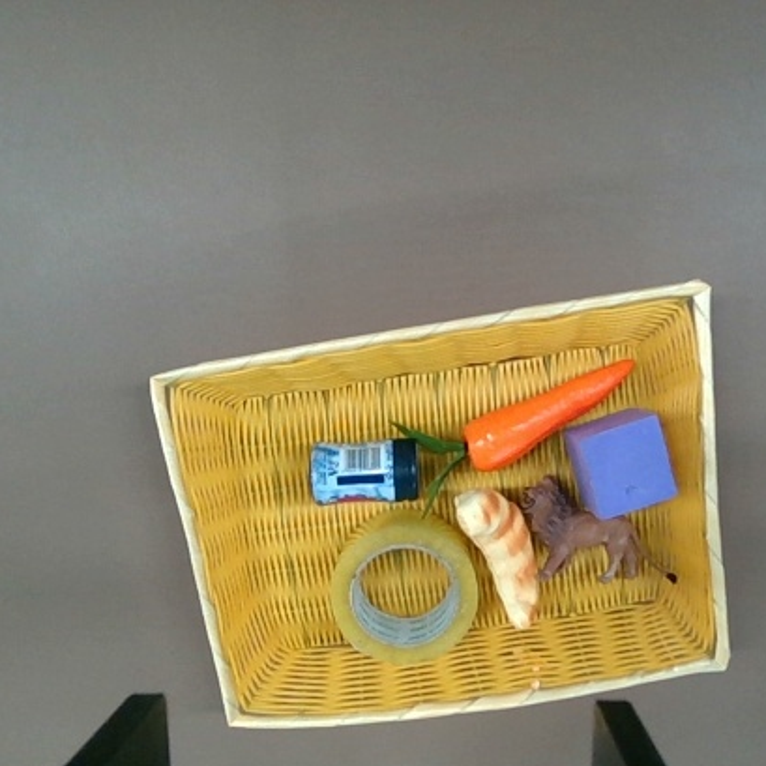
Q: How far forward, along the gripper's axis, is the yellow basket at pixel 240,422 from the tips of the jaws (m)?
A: 0.407
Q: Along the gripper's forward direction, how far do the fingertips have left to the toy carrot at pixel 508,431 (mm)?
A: 382
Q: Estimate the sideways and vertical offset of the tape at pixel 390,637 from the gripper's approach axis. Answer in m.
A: left 0.020; down 0.128
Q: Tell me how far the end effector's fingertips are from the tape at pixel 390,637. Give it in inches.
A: 15.9
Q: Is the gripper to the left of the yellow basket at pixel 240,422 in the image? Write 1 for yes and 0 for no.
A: 0
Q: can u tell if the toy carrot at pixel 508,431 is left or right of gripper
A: right
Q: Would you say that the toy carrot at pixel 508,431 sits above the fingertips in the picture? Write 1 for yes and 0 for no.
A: 1
